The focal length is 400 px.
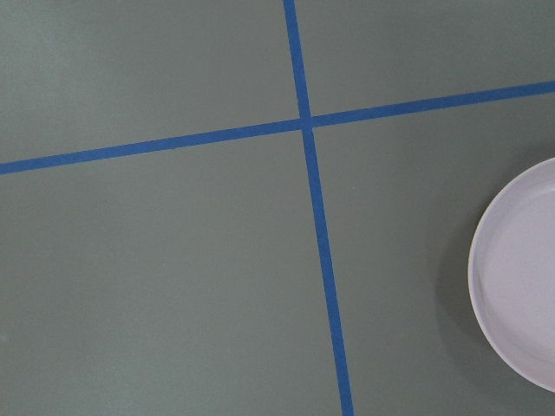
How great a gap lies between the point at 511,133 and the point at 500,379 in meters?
0.22

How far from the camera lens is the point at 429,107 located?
0.36m

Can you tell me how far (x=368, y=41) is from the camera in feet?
1.19

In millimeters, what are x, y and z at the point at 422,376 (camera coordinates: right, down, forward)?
(128, 147, 354)

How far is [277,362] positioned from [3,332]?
25.7 cm

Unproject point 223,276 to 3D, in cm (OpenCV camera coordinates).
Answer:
(-4.9, 6.1, 36.4)

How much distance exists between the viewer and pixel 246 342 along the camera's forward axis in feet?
1.19

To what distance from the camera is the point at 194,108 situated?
1.207ft

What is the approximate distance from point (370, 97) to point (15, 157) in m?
0.33

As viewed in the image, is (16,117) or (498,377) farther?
(16,117)

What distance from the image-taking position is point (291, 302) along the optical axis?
1.185 feet

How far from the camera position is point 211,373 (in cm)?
36.4

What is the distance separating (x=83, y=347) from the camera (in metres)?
0.37

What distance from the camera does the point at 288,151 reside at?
1.192 feet

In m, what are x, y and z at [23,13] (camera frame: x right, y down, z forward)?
(-0.239, -0.185, 0.377)

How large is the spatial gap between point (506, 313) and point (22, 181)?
449 mm

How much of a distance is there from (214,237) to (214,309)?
0.07 m

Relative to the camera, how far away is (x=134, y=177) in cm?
37.0

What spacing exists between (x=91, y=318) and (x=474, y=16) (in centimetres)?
44.1
